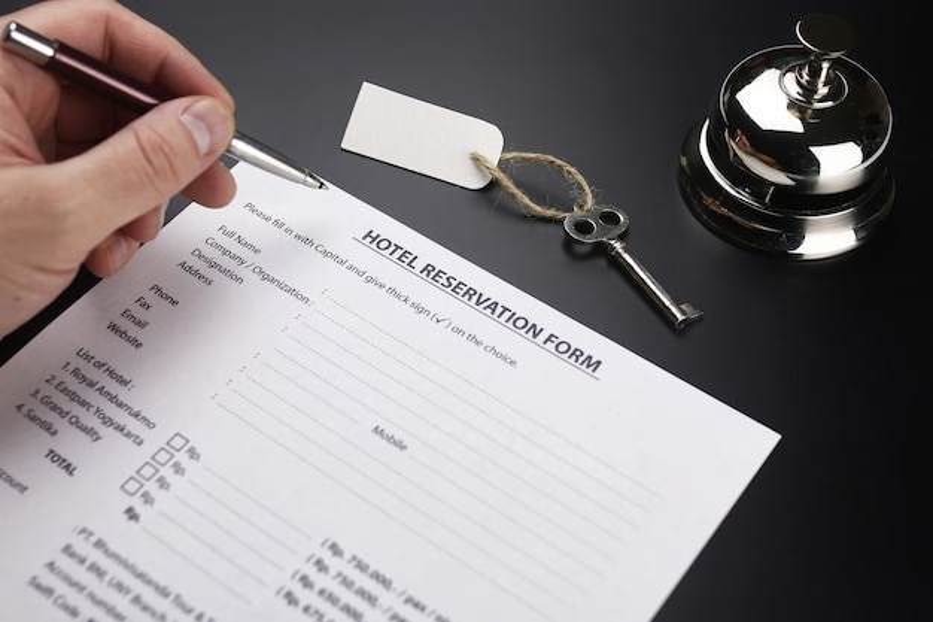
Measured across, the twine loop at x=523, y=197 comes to 0.9 in.
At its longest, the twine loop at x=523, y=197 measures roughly 1.9 in.
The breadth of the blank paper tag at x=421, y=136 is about 1.0 in.
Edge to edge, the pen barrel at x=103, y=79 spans 0.4 in.
